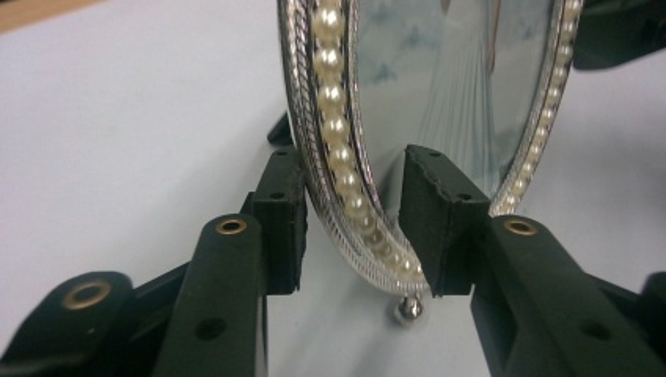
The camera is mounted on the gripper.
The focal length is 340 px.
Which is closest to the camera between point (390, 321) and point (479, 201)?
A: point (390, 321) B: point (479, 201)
B
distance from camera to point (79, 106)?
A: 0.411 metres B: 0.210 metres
B
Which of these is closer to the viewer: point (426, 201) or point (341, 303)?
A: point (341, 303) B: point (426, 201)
B
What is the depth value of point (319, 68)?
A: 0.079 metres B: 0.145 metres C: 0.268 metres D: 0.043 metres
A
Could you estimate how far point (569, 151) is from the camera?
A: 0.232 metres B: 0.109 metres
A
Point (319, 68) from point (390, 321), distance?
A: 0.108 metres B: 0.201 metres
A
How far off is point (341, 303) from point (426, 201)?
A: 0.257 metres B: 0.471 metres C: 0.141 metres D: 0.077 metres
D
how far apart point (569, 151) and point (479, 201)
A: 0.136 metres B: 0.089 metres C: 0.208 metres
C
